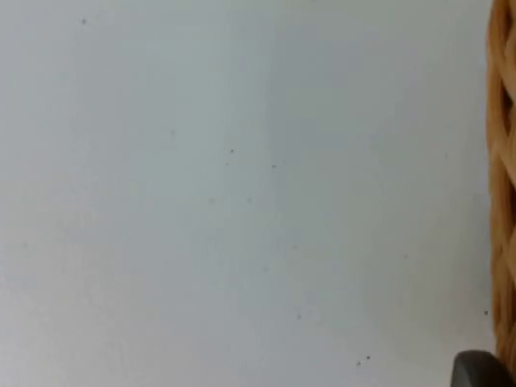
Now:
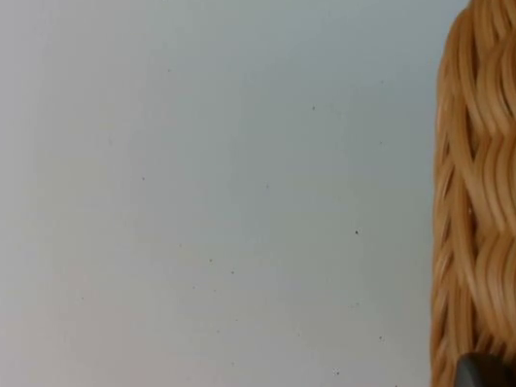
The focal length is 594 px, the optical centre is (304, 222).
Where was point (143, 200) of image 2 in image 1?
[102, 54]
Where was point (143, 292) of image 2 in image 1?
[131, 215]
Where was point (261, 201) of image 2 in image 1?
[317, 22]
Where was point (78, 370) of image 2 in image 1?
[46, 358]
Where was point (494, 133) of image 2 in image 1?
moved
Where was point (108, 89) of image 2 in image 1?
out of view
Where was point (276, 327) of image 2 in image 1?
[373, 245]
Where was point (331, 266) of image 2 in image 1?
[463, 123]
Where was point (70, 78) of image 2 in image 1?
out of view
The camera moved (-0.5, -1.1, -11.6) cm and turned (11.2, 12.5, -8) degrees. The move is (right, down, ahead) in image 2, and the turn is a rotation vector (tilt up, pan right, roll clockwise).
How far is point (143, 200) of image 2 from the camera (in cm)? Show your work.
Same point in image 1: (102, 54)
Lens distortion: small
With the camera's turn undone = (102, 54) rotated by (-11.2, -12.5, 8) degrees = (-24, 127)
Disparity in x = -24 - 143 = -167 px
Pixels from centre = -24 - 304 = -328 px
Depth = (focal length * move right - pixels from centre * move ahead) / disparity = (594 * (-0.5) - (-328) * (-11.6)) / (-167) = (-297 - 3804.8) / (-167) = -4101.8 / (-167) = 24.6 cm
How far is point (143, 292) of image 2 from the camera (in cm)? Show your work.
Same point in image 1: (131, 215)
Lens distortion: small
With the camera's turn undone = (131, 215) rotated by (-11.2, -12.5, 8) degrees = (-31, 301)
Disparity in x = -31 - 143 = -174 px
Pixels from centre = -31 - 304 = -335 px
Depth = (focal length * move right - pixels from centre * move ahead) / disparity = (594 * (-0.5) - (-335) * (-11.6)) / (-174) = (-297 - 3886) / (-174) = -4183 / (-174) = 24.0 cm
